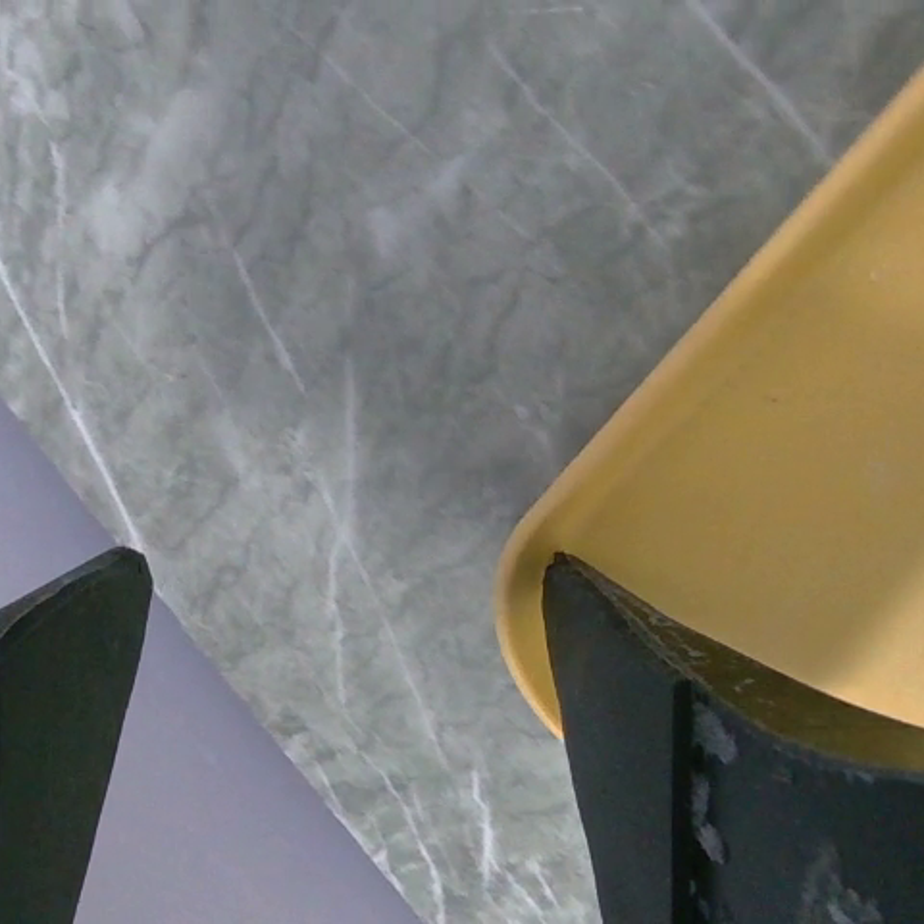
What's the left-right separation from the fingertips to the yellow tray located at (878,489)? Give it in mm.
78 millimeters right
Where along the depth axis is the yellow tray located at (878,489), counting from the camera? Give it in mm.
117 millimeters
